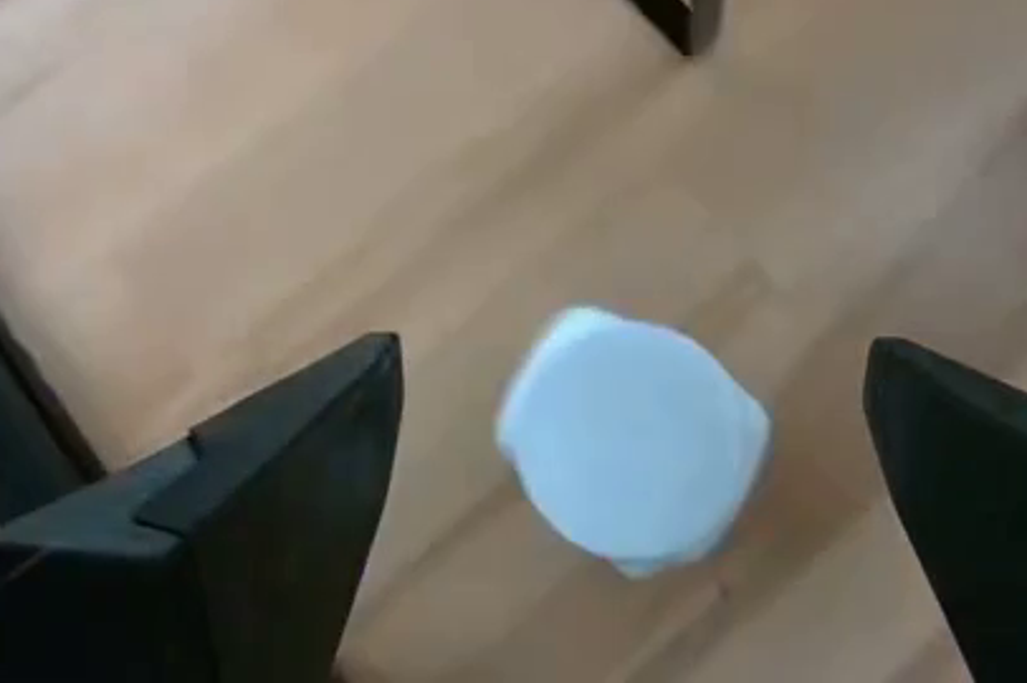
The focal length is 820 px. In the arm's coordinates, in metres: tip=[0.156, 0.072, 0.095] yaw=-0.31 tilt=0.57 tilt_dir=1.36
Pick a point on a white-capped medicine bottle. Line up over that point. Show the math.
White-capped medicine bottle: at (631, 436)
Going straight down, the gripper lands at: (647, 387)
Gap right in the picture: about -0.004 m
Gap up in the picture: about -0.008 m
Picture right, in the arm's axes = (cos(yaw), sin(yaw)) = (cos(-0.31), sin(-0.31)) = (0.952, -0.305)
Picture up, in the arm's axes = (-sin(yaw), cos(yaw)) = (0.305, 0.952)
Move = gap right * picture right + gap up * picture up = -0.004 * (0.952, -0.305) + (-0.008) * (0.305, 0.952) = (-0.006, -0.006) m
Goal = tip + move = (0.156, 0.072) + (-0.006, -0.006) = (0.150, 0.066) m
Distance to move = sqrt((-0.006)^2 + (-0.006)^2) = 0.008 m
Lined up already (within 0.02 m)? 0.008 < 0.02, so yes
